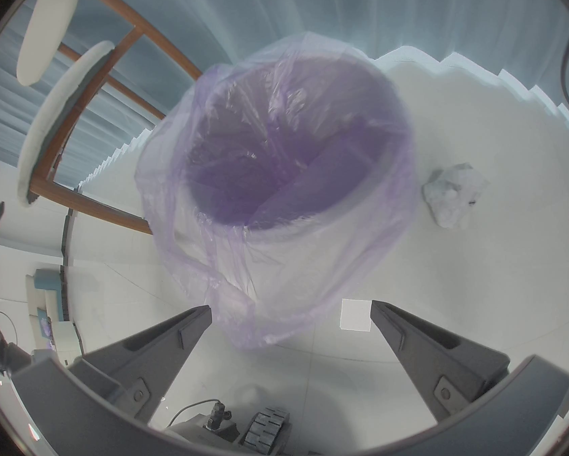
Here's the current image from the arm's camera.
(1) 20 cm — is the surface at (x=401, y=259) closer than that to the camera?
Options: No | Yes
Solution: No
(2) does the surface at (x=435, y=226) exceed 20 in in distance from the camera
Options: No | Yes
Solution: No
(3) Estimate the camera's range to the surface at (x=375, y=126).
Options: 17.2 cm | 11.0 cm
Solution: 11.0 cm
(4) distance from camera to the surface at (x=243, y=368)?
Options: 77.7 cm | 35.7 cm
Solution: 35.7 cm
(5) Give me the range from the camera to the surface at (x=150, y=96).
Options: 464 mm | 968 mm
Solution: 464 mm
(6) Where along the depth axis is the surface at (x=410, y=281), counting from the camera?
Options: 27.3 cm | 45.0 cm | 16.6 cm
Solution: 27.3 cm
